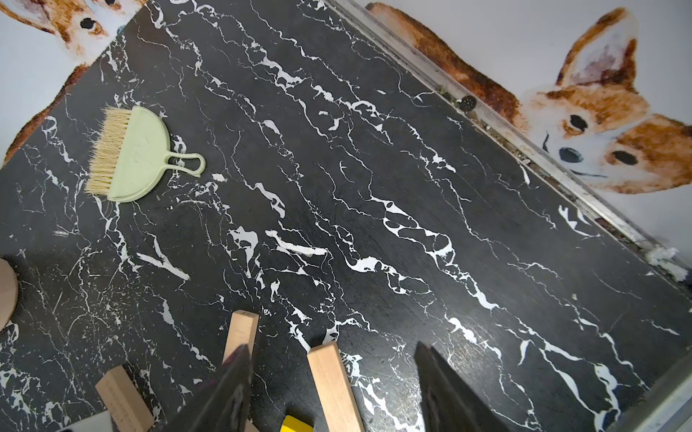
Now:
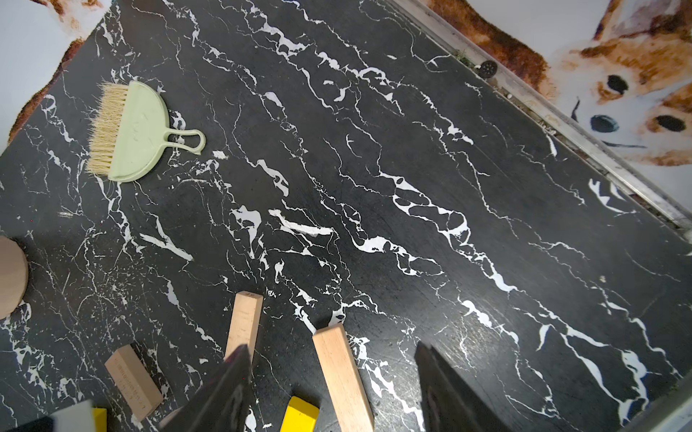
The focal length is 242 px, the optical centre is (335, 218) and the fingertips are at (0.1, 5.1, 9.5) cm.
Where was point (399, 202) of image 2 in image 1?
[389, 224]
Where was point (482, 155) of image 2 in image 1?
[464, 182]
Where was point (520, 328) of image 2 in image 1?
[502, 344]
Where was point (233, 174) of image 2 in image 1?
[231, 196]
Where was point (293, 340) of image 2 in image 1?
[288, 359]
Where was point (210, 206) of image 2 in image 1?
[208, 226]
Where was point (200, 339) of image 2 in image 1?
[195, 358]
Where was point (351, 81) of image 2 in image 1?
[345, 113]
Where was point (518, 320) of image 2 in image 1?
[500, 337]
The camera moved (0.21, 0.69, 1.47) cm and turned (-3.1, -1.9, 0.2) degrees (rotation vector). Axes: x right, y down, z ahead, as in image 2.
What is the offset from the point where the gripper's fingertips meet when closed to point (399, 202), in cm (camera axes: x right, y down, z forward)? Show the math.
Same point in image 1: (389, 224)
Lens distortion: small
With the camera's turn undone = (389, 224) rotated by (3.1, 1.9, -0.2) degrees = (397, 211)
Disparity in y = 211 − 202 = 9 px, too small to triangulate
Depth by eye ≈ 23.8 cm
Right of the camera = (x − centre x) × depth / focal length = (399 − 335) × 23.8 / 242 = 6.3 cm
Down from the camera = (y − centre y) × depth / focal length = (202 − 218) × 23.8 / 242 = -1.6 cm
Offset = (right, down, depth) − fingertips = (6.3, -1.6, 23.8) − (0.1, 5.1, 9.5) = (6.2, -6.7, 14.3) cm
Between the fingers? no
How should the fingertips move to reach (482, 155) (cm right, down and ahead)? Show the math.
Same point in image 1: (464, 182)
Lens distortion: small, but non-square pixels can throw off triangulation
Depth by eye ≈ 22.6 cm
Right of the camera ≈ 13.7 cm
Down from the camera ≈ -5.5 cm
Offset = (right, down, depth) − fingertips = (13.7, -5.5, 22.6) − (0.1, 5.1, 9.5) = (13.6, -10.6, 13.1) cm
Between the fingers? no
